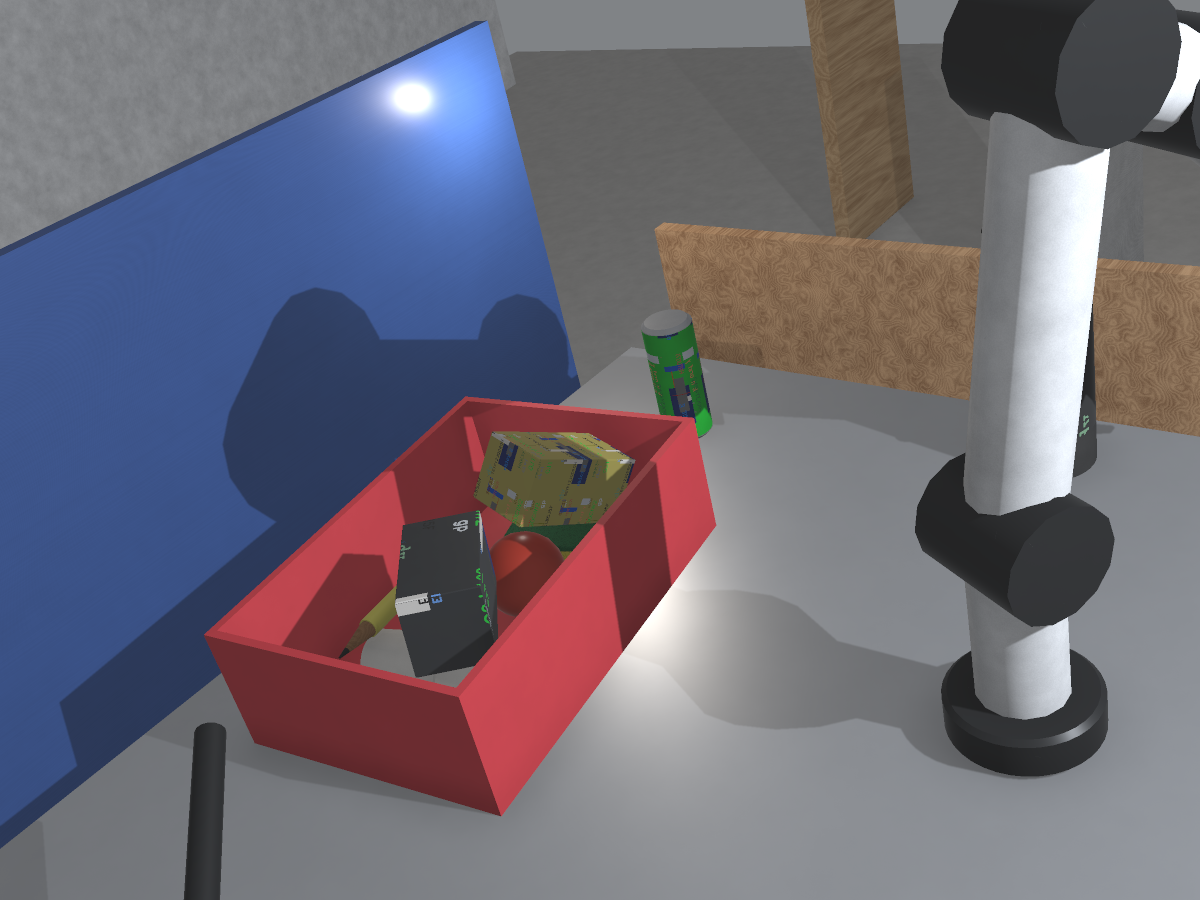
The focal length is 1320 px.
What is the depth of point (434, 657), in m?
1.02
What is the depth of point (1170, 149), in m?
0.84
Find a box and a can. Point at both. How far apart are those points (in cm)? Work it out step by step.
Box: pixel (446, 593), depth ~ 100.1 cm
Can: pixel (676, 367), depth ~ 134.5 cm
Difference across the image ~ 27.4 cm
Depth difference = 134.5 - 100.1 = 34.4 cm
Distance = sqrt(difference across the image**2 + depth difference**2) = sqrt(27.4**2 + 34.4**2) = 44.0 cm
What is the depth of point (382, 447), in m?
1.48
